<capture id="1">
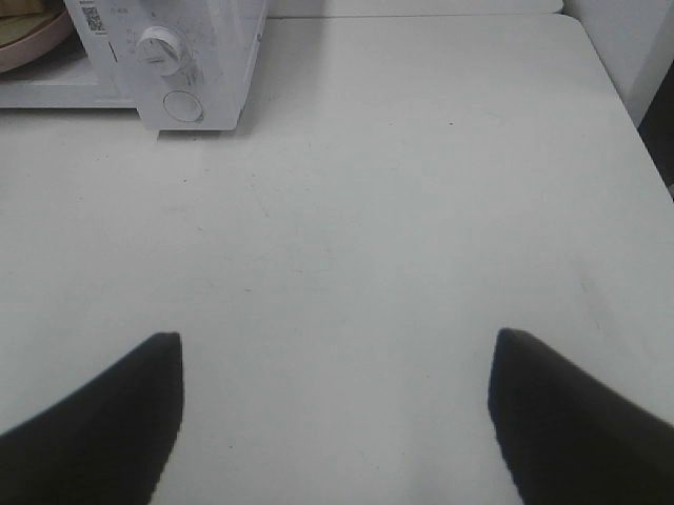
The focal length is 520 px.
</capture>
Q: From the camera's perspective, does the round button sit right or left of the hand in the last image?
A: left
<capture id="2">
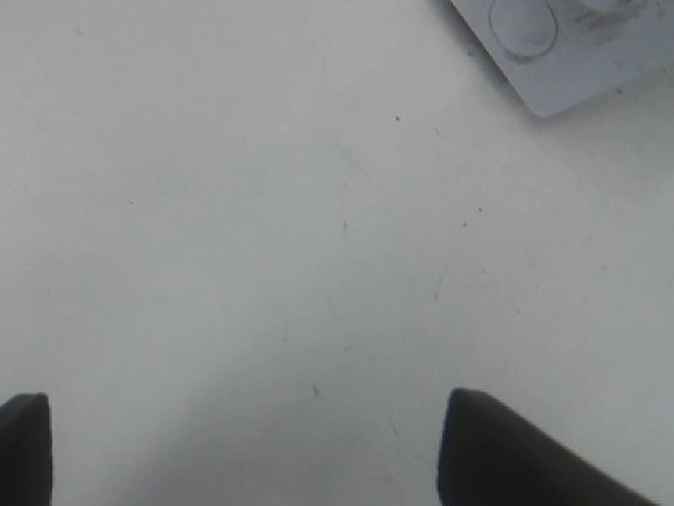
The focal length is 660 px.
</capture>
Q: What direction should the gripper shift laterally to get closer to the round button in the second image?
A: right
